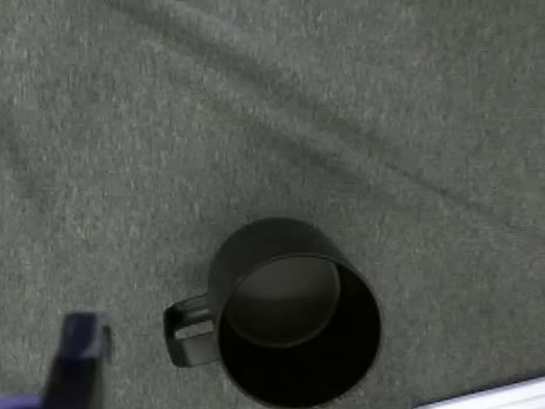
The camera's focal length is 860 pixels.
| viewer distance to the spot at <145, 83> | 494 mm |
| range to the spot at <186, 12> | 483 mm |
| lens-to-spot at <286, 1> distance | 494 mm |
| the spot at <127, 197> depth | 506 mm |
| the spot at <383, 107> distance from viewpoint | 509 mm |
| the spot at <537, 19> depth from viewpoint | 511 mm |
